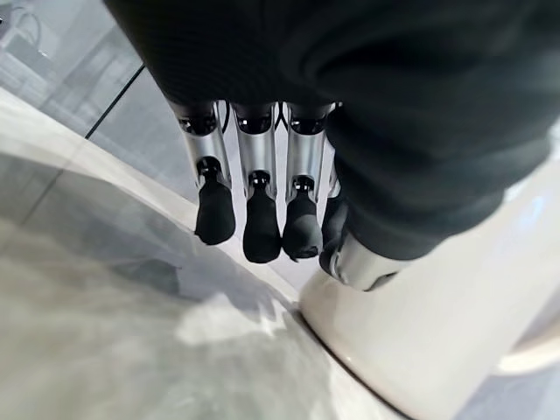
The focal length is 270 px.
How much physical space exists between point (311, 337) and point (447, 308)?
0.072 m

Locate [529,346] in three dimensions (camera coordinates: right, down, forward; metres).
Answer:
(0.127, 0.061, 0.138)

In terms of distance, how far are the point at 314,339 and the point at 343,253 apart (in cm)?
7.2

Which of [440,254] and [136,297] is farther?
[440,254]

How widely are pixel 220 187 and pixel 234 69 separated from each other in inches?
2.88

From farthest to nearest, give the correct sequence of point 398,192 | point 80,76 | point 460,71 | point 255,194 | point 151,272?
point 80,76 → point 255,194 → point 151,272 → point 398,192 → point 460,71

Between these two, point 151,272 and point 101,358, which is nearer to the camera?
point 101,358

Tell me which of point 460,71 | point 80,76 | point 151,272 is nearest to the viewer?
point 460,71

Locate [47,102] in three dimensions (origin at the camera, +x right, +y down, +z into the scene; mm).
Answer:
(-314, -166, 356)

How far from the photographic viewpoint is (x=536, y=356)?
0.449ft

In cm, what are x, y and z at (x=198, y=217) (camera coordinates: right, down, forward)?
(-4.1, -0.5, 12.8)

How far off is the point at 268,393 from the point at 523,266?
0.136 m

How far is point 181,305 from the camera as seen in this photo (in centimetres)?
9.5

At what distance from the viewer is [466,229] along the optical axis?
2.70 inches

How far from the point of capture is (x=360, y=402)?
125mm

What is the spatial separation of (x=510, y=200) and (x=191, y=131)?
16.9cm

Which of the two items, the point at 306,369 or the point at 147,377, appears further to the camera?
the point at 306,369

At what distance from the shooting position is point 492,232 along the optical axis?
14.4 centimetres

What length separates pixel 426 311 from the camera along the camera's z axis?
0.455ft

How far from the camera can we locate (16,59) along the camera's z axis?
0.419m

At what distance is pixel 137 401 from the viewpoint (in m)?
0.055

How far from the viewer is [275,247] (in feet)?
0.420

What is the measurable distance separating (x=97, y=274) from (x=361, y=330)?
0.416 feet
